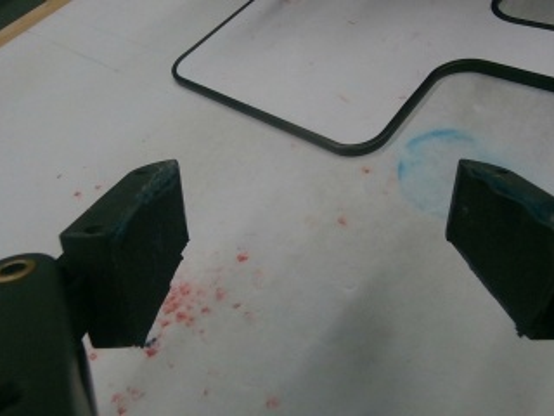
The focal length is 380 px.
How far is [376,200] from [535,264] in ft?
0.288

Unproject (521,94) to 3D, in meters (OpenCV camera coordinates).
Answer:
(0.118, -0.055, 0.174)

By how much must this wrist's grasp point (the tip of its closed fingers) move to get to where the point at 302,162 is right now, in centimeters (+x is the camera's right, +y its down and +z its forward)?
(0.2, -1.8, 7.7)

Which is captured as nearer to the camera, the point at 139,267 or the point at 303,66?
the point at 139,267

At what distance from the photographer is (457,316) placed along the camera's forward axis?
127 millimetres

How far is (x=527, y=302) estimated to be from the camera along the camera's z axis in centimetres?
7.9

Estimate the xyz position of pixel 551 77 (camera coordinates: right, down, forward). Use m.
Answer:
(0.130, -0.062, 0.170)

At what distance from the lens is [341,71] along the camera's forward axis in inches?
8.24

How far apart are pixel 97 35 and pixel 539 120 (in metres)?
0.325

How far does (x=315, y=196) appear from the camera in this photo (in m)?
0.171

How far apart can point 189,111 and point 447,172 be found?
0.150 metres

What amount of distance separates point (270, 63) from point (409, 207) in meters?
0.130

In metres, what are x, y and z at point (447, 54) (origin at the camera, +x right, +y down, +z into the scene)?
(0.092, -0.082, 0.196)

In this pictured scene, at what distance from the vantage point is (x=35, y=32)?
1.154 ft

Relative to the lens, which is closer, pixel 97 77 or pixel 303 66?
pixel 303 66

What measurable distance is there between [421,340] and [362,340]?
0.020 meters

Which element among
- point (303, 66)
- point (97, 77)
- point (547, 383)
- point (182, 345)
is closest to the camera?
point (547, 383)

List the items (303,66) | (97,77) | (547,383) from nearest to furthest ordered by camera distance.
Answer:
(547,383) → (303,66) → (97,77)

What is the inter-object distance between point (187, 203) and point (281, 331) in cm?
8.1

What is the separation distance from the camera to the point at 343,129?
7.29 inches

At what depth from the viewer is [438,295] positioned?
133 mm

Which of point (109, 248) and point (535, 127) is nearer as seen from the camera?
point (109, 248)

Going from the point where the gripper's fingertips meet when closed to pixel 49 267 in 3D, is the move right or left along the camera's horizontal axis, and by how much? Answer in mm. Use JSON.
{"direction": "left", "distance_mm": 55}

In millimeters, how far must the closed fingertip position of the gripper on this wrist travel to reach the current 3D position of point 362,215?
59

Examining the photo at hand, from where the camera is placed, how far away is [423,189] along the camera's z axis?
15.9 centimetres

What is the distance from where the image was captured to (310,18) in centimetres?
24.7

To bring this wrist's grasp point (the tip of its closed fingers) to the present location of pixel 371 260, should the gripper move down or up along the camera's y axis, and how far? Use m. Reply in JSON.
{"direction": "down", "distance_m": 0.025}
